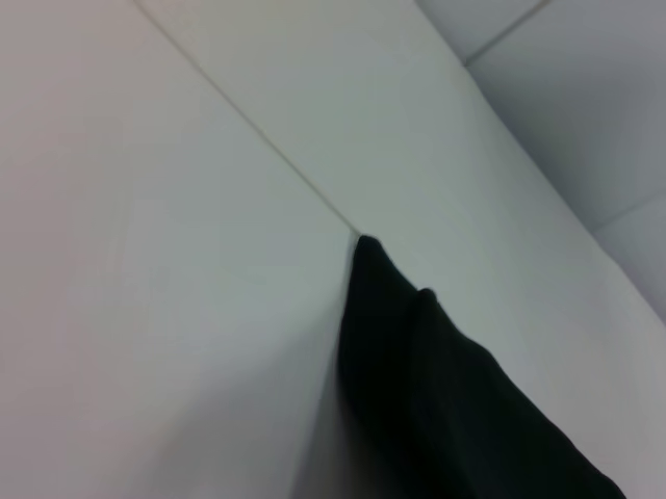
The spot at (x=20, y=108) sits 22.3 cm from the camera.
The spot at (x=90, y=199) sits 22.5 cm from the camera.
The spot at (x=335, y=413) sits 27.0 cm from the camera.
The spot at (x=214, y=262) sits 26.0 cm from the camera.
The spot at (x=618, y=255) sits 103.8 cm from the camera.
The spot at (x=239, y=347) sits 24.5 cm from the camera.
